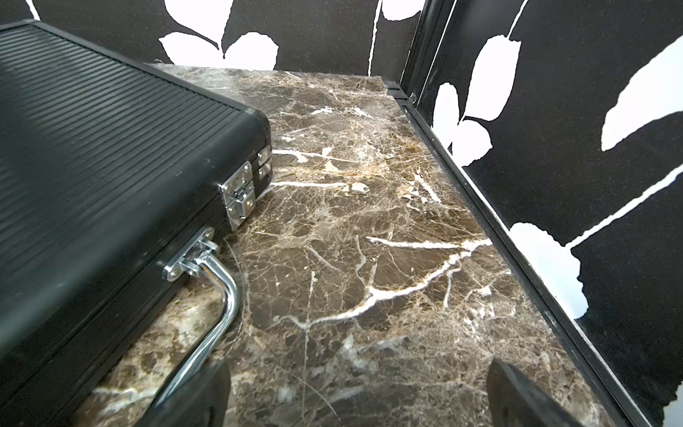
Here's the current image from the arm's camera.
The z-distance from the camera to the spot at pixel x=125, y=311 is 12.6 cm.
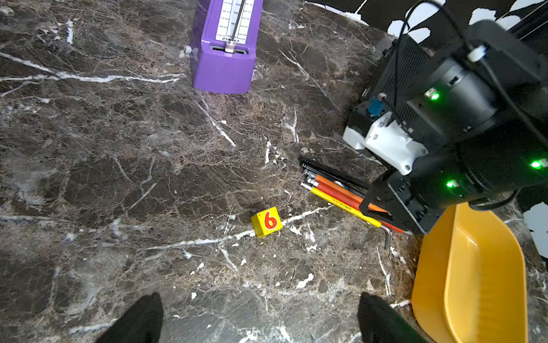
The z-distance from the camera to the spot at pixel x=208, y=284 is 26.7 cm.
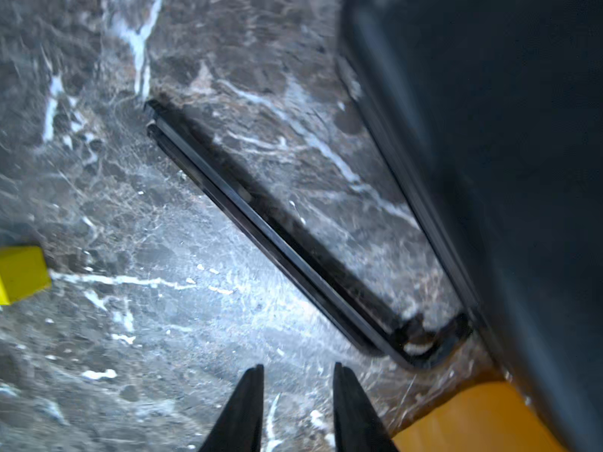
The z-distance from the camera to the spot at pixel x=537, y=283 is 9.1 cm.
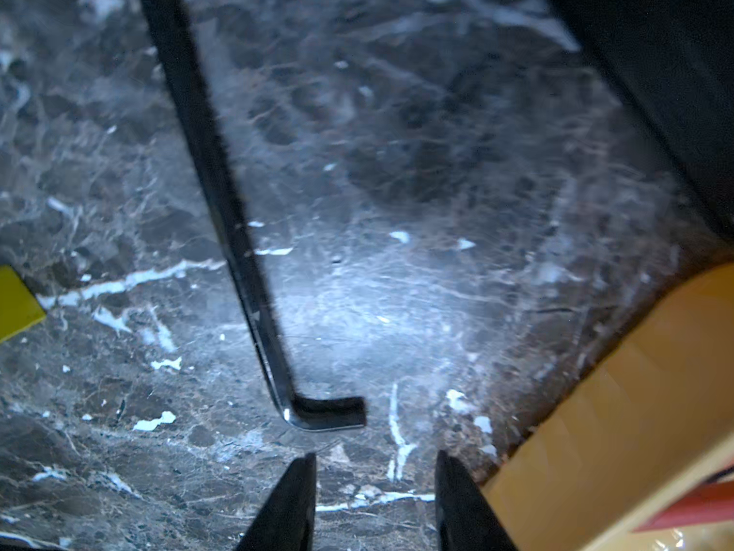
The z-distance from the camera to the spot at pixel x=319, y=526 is 22.1 cm.
